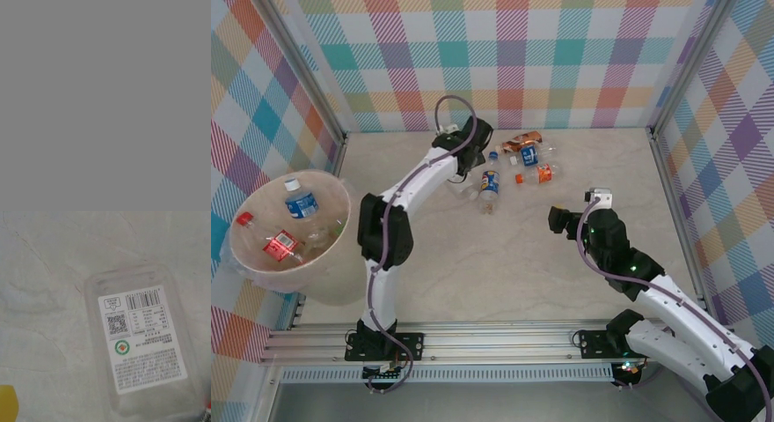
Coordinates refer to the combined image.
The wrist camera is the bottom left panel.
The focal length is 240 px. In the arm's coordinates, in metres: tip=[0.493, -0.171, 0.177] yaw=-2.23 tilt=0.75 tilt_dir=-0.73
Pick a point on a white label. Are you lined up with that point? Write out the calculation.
White label: pixel (141, 350)
Going straight down, the gripper lands at: (124, 388)
Error right in the picture ≈ 0.015 m
Error up in the picture ≈ 0.030 m
Picture right, in the arm's axes = (cos(yaw), sin(yaw)) = (cos(-2.23), sin(-2.23)) = (-0.612, -0.790)
Picture up, in the arm's axes = (-sin(yaw), cos(yaw)) = (0.790, -0.612)
Move = error right * picture right + error up * picture up = 0.015 * (-0.612, -0.790) + 0.030 * (0.790, -0.612) = (0.015, -0.030) m
Goal = tip + move = (0.493, -0.171) + (0.015, -0.030) = (0.508, -0.201) m
Distance to move = sqrt(0.015^2 + (-0.030)^2) = 0.034 m
Lined up (within 0.02 m)? 0.034 >= 0.02, so no
